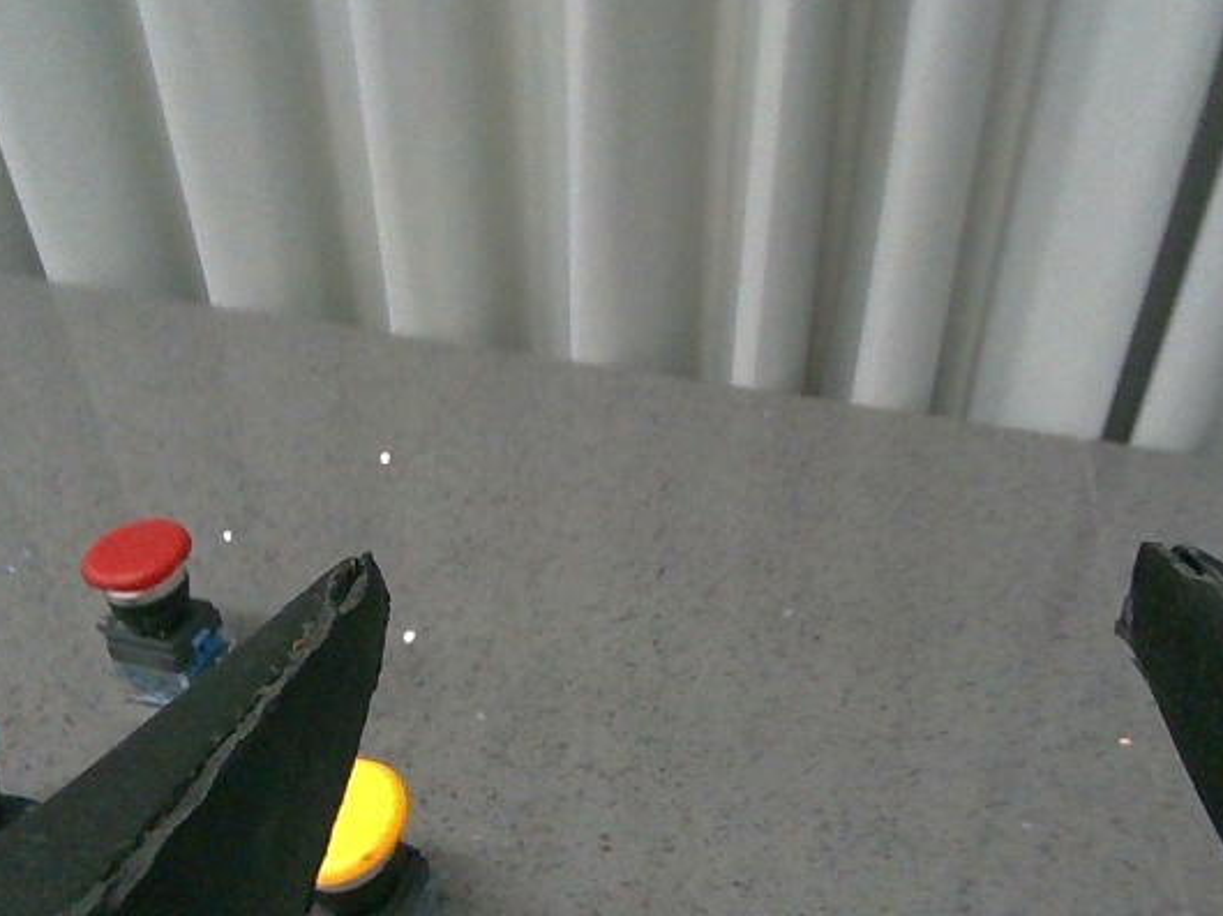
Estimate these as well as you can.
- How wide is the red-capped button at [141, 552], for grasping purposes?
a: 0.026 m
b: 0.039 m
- b
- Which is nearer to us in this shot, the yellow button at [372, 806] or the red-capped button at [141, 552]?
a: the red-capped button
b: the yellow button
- b
